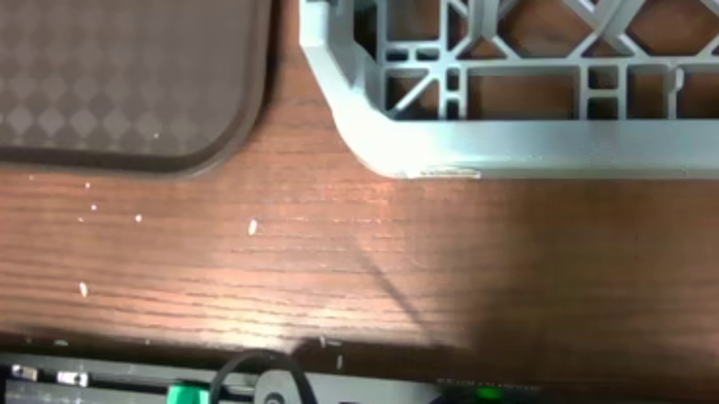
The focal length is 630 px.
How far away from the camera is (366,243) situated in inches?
11.71

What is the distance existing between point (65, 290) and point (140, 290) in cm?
4.1

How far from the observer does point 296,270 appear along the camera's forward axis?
0.302 meters

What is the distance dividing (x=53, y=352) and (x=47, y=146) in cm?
10.5

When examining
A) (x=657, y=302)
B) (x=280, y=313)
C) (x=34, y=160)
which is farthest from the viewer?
(x=34, y=160)

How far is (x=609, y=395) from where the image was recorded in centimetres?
27.4

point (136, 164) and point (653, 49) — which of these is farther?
point (136, 164)

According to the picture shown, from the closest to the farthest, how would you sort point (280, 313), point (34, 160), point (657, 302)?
point (657, 302) < point (280, 313) < point (34, 160)

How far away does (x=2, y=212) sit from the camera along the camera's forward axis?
0.328 metres

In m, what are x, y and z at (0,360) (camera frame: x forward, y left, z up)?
(0.304, 0.174, -0.077)

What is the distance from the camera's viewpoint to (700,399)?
0.882 ft

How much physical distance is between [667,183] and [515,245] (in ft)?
0.235

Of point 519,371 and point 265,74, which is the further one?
point 265,74

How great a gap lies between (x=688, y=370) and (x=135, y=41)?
0.303m

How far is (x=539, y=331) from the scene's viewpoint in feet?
0.925

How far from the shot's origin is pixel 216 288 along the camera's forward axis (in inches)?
12.12

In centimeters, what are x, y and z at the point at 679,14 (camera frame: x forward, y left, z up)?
(27.3, -13.8, 8.1)

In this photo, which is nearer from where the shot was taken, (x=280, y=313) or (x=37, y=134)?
(x=280, y=313)

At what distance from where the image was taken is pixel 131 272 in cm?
31.5

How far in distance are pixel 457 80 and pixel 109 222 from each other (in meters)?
0.184

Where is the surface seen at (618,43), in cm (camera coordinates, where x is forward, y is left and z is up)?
(26.7, -11.0, 6.7)

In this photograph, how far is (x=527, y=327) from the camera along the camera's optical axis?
283mm

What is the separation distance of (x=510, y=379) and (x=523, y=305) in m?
0.034
